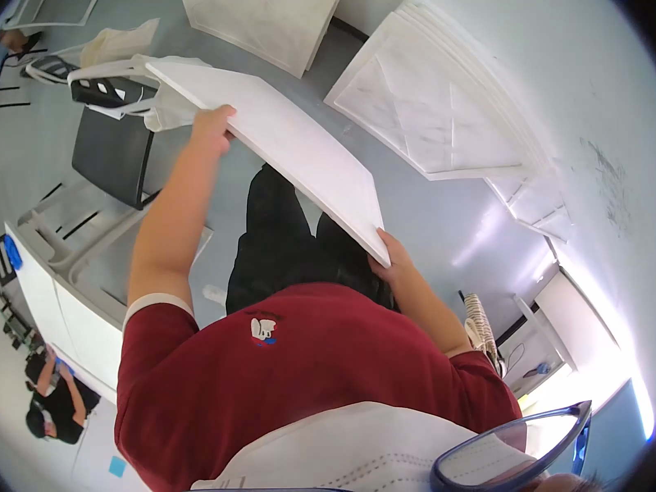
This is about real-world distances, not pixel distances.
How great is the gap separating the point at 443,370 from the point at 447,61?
58.6cm

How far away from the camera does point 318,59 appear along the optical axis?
2.596 feet

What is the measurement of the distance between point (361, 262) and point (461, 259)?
116.1cm

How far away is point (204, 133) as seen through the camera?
0.986 feet

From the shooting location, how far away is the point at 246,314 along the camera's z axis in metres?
0.22

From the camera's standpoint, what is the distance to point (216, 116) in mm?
311

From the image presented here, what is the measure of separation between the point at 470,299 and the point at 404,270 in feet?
3.53

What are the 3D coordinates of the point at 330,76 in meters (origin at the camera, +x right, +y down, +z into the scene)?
(0.021, -0.690, 0.860)

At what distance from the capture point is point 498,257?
4.489ft

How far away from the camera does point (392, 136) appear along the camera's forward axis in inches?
35.31

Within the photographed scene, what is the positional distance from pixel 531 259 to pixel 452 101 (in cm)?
148.3

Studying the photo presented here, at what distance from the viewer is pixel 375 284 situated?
472 mm

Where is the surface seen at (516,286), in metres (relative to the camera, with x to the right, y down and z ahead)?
(1.362, 0.288, 1.425)

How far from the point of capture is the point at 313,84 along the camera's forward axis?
0.88m

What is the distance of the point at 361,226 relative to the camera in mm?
442

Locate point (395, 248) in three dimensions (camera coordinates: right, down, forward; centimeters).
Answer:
(12.8, 0.5, 46.7)
